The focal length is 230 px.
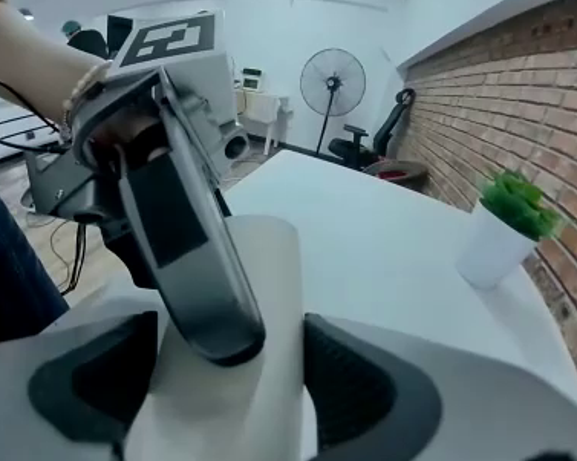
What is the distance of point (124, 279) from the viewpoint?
0.569 feet

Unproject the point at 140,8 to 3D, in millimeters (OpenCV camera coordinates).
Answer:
(-2350, -3896, 2376)

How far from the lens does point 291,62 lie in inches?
105.16

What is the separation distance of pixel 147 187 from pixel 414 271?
0.322 meters

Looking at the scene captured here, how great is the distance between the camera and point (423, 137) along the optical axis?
1583mm

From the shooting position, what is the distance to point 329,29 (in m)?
2.381

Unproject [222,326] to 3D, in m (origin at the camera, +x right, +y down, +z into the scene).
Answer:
(-0.020, 0.032, 0.072)

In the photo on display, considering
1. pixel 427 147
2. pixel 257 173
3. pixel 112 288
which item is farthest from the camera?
pixel 427 147

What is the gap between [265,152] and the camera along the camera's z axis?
9.549ft

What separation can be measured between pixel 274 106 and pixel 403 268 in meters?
2.678

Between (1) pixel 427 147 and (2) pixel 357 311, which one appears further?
(1) pixel 427 147

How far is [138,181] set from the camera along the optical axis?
0.244 feet

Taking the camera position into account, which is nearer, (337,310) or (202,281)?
(202,281)

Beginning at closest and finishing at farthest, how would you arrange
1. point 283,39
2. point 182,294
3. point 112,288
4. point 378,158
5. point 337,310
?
point 182,294
point 112,288
point 337,310
point 378,158
point 283,39

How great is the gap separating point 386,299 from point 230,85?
0.809ft

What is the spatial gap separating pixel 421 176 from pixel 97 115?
1.583 metres

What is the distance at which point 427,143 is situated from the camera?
1477 mm

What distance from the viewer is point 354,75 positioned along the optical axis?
2469 millimetres

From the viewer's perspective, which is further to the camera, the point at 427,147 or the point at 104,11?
the point at 104,11

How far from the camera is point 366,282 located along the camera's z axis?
0.861 ft

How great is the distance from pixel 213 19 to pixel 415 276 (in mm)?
336

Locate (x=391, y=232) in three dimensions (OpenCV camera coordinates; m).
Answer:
(0.165, 0.004, 0.375)
